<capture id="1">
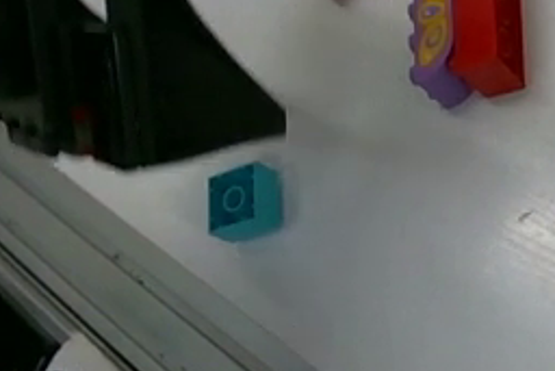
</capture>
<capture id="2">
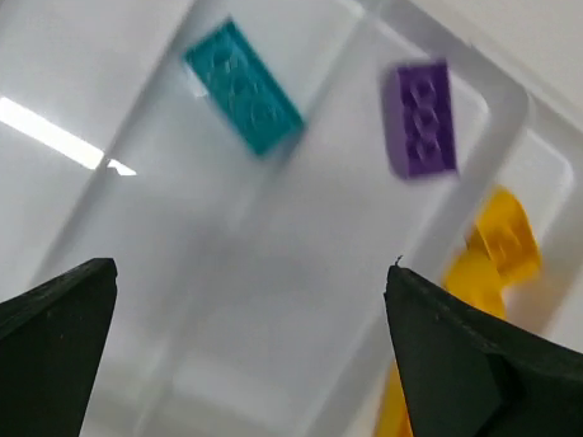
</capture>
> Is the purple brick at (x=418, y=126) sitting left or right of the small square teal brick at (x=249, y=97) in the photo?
right
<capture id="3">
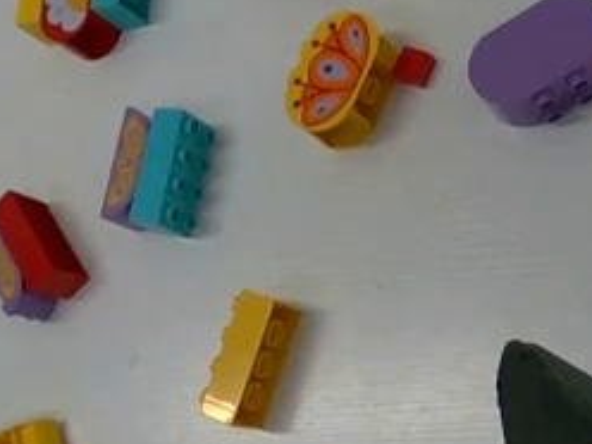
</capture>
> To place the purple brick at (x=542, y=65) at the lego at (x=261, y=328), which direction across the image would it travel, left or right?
left
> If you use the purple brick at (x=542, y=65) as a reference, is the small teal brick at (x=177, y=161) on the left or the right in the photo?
left
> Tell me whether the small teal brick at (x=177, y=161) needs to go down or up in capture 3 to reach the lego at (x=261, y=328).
down
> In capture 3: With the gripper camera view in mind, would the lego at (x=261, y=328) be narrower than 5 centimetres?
yes
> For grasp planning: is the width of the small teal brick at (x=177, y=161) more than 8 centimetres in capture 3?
no
